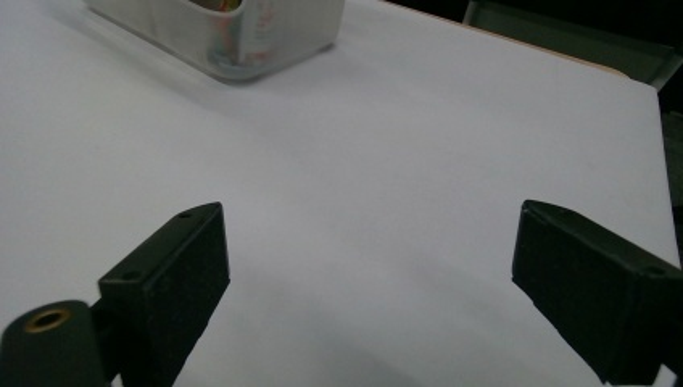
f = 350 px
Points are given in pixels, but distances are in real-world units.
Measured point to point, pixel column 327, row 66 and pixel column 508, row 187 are 171 millimetres apart.
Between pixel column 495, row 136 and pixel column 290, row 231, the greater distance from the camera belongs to pixel column 495, row 136.
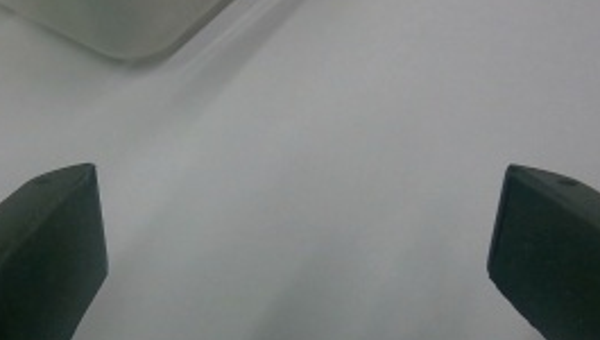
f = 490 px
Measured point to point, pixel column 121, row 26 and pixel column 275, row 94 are 63 millimetres apart.
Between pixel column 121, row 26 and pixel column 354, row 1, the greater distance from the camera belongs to pixel column 354, row 1.
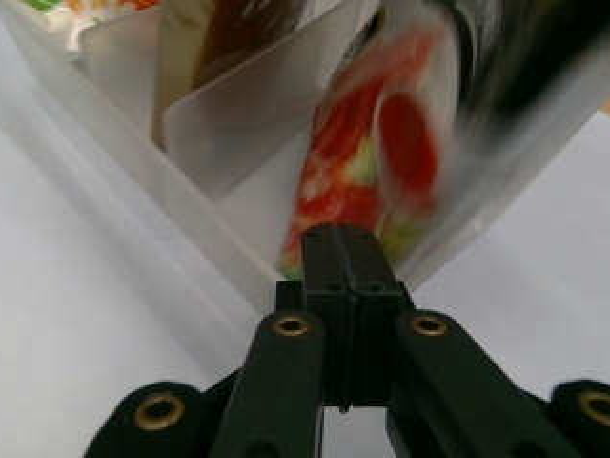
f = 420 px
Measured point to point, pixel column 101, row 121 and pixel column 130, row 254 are 54 millimetres apart.
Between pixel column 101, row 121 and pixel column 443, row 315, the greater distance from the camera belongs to pixel column 101, row 121.
